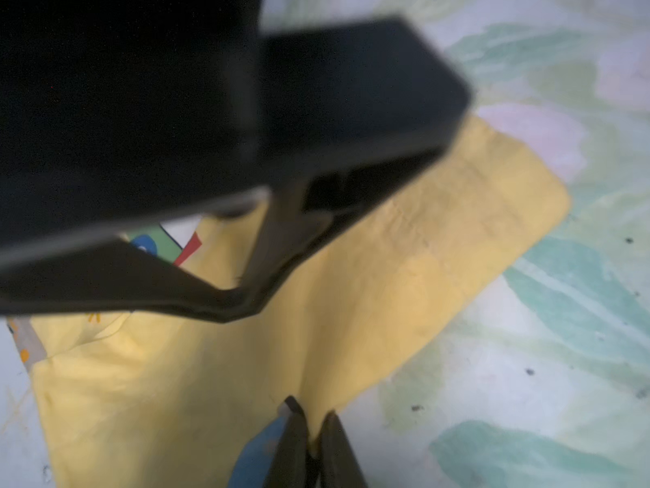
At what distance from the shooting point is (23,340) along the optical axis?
0.147 metres

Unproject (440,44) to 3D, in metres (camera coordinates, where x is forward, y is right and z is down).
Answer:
(0.114, 0.045, -0.073)

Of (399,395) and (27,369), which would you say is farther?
(27,369)

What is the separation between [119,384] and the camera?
0.125 meters

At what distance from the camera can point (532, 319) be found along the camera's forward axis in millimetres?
86

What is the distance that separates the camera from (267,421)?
101mm

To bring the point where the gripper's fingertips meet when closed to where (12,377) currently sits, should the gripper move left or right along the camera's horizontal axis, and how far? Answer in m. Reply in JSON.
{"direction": "left", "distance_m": 0.177}

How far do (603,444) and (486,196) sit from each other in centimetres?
7.3

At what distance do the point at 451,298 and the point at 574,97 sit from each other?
0.074m

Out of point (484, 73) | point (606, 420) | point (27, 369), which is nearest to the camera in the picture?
point (606, 420)

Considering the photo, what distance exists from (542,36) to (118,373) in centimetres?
22.0

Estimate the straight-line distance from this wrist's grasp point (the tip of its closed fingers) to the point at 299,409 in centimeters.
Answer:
0.7

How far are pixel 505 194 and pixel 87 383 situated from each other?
0.654ft

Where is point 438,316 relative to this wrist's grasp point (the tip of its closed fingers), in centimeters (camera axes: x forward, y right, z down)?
(0.0, 4.2, -3.3)

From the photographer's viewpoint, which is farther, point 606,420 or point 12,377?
point 12,377

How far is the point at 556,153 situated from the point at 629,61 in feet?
0.111

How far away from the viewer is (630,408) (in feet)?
0.249

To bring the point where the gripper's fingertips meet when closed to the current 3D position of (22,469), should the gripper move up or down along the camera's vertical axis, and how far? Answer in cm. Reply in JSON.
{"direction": "down", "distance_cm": 5.5}

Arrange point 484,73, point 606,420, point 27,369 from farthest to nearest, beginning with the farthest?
point 27,369, point 484,73, point 606,420

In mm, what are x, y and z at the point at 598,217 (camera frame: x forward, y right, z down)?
(88, 83, -7)

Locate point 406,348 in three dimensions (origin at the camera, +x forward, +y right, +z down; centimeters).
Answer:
(9.2, 2.7, 3.4)

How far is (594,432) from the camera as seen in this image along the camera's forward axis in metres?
0.076

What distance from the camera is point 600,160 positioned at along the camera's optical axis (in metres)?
0.091

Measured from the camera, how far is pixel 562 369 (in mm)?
81

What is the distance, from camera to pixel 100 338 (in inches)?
5.22

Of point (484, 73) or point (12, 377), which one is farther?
point (12, 377)
